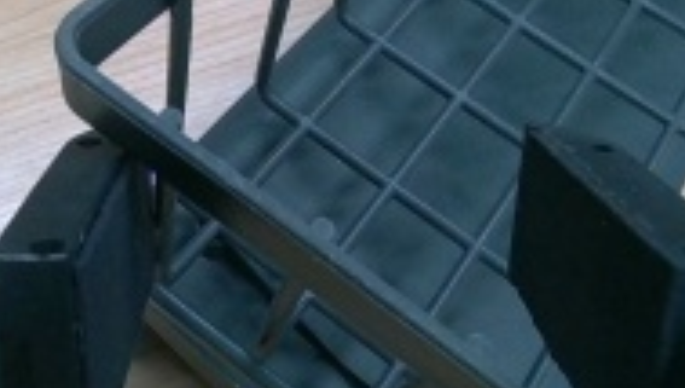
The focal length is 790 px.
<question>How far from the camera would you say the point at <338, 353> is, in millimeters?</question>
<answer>164 mm</answer>
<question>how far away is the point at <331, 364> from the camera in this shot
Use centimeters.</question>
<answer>16.5 cm</answer>
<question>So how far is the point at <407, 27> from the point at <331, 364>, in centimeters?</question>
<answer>9.7 cm</answer>
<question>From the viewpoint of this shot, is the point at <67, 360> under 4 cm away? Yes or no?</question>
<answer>No</answer>
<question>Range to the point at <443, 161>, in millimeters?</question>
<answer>196 mm</answer>
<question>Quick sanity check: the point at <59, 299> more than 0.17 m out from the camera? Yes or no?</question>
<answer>No</answer>
